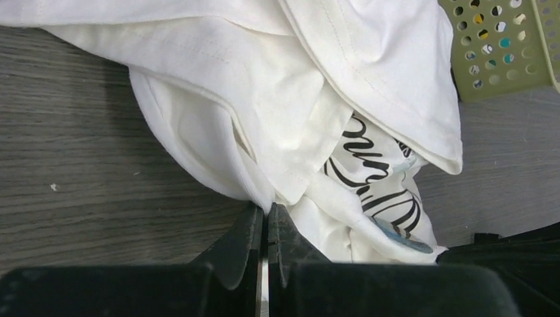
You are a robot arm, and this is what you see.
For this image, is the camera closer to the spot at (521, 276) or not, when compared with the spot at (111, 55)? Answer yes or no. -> No.
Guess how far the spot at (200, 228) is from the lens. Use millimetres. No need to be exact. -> 192 millimetres.
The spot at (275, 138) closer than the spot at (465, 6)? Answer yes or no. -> Yes.
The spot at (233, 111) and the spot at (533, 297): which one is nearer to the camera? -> The spot at (233, 111).
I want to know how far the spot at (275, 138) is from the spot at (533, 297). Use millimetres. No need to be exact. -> 202 millimetres.
